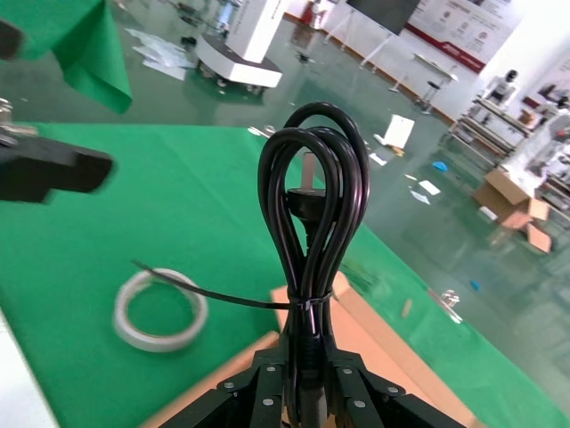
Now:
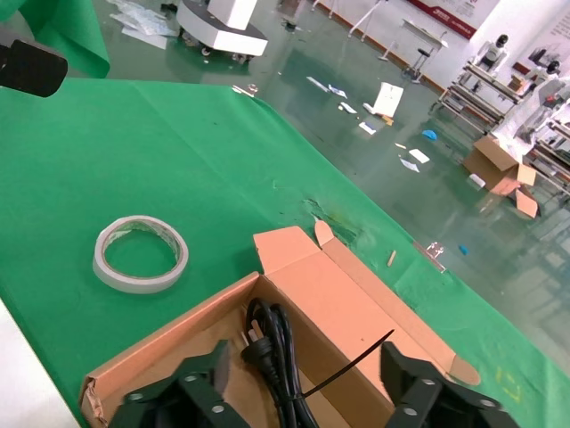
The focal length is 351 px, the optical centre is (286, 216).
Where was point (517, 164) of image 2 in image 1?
[528, 198]
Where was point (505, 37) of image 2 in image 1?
[514, 73]
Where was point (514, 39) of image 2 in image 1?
[523, 74]
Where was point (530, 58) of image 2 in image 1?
[540, 93]
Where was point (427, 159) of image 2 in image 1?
[437, 190]
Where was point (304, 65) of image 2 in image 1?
[316, 95]
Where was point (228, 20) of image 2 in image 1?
[245, 53]
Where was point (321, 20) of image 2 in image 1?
[333, 52]
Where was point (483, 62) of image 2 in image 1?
[492, 96]
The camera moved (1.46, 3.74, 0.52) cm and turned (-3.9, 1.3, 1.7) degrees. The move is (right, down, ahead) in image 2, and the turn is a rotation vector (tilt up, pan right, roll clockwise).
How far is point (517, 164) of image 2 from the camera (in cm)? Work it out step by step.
Same point in image 1: (528, 198)
Lens distortion: small
With the camera's turn undone = (528, 198) rotated by (3.9, -1.3, -1.7) degrees = (517, 167)
Parallax in y = 167 - 164 = 3 px, too small to triangulate
Estimated depth ≈ 353.4 cm
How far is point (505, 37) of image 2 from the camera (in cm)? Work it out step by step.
Same point in image 1: (514, 73)
Lens distortion: small
With the camera's turn undone = (514, 73) rotated by (3.9, -1.3, -1.7) degrees = (505, 40)
Parallax in y = 40 - 37 = 3 px, too small to triangulate
Estimated depth ≈ 576.0 cm
